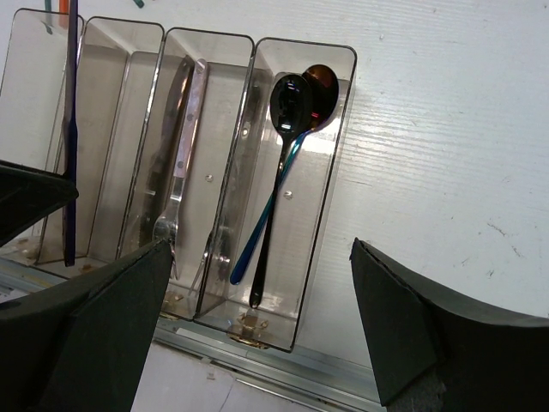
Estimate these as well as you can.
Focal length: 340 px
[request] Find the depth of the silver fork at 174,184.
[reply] 0.322 meters.
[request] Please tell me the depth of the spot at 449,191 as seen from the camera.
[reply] 0.279 meters or so.
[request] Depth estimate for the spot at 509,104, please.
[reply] Its depth is about 0.270 meters.
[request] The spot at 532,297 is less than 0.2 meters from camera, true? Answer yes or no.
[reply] no
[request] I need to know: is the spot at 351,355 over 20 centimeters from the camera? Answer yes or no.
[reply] yes
